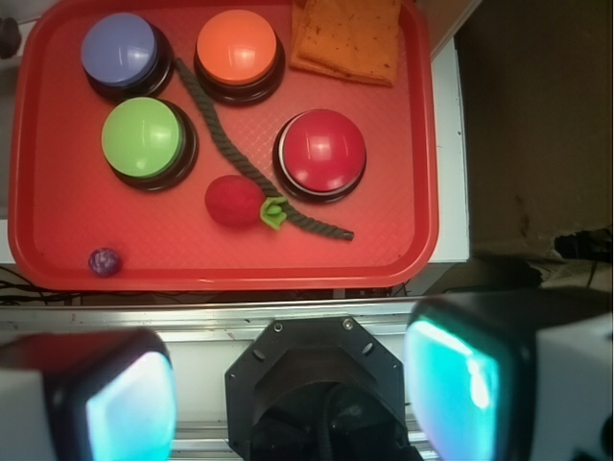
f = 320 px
**Question:** How wide should I open the fingers to get around the little purple ball seen at [105, 260]?
**Answer:** around 0.027 m

**Question:** Please give distance of the purple button seen at [119, 50] from the red tray seen at [422, 144].
**Answer:** around 0.292 m

**Question:** I'd like the distance from the camera to the little purple ball seen at [105, 260].
**Answer:** around 0.274 m

